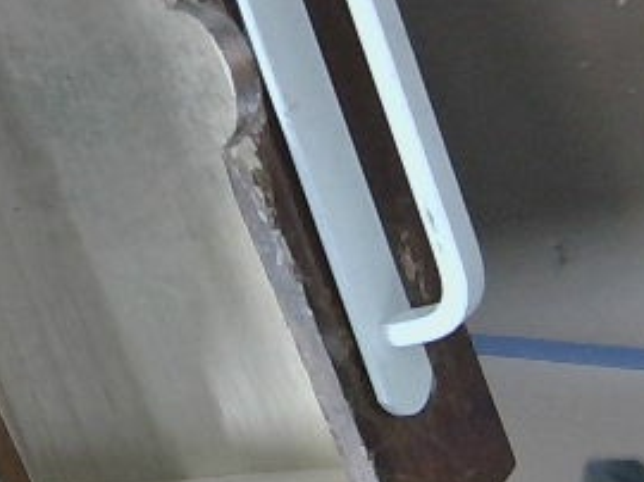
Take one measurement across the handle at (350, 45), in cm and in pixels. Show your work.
Actual span ~ 3.8 cm
Endpoints: (265, 75), (402, 28)
Apparent span = sqrt((402 - 265)**2 + (75 - 28)**2) = 145 px
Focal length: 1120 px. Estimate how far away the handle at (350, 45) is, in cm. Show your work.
Depth = focal length * actual span / apparent span = 1120 * 3.8 / 145 = 29.4 cm
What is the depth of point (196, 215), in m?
0.394
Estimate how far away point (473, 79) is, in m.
0.446
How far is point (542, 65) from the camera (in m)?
0.426
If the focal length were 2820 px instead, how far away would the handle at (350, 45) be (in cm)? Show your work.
Depth = focal length * actual span / apparent span = 2820 * 3.8 / 145 = 73.9 cm
